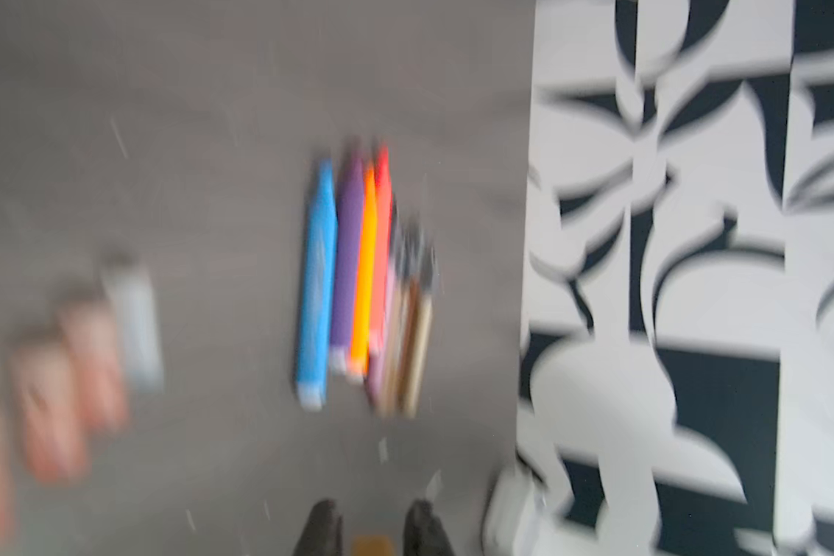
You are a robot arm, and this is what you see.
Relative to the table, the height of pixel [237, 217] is 0.000 metres.
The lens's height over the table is 0.171 metres.
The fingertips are 0.124 metres off the table.
